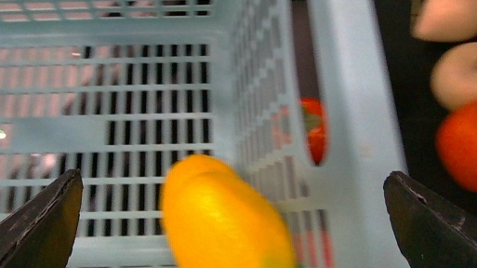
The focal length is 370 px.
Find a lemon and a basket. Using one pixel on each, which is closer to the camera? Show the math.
Lemon: pixel (228, 236), depth ≈ 19.5 cm
Basket: pixel (98, 20), depth ≈ 33.7 cm
Comparison: 19.5 < 33.7
Closer to the camera: lemon
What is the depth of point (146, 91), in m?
0.343
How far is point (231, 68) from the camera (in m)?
0.335
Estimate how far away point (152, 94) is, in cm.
34.0
